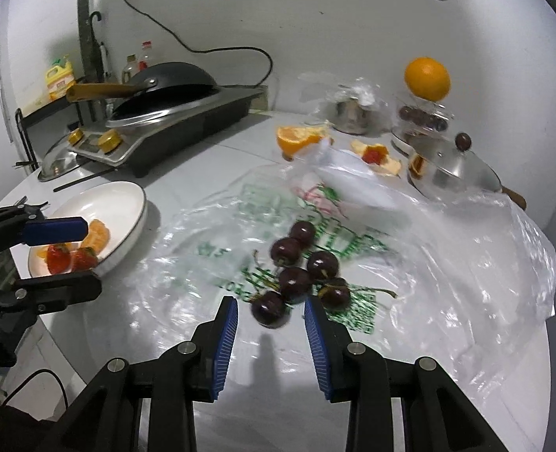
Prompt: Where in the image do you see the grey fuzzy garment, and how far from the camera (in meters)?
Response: The camera can't see the grey fuzzy garment from here.

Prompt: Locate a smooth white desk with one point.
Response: 203,166

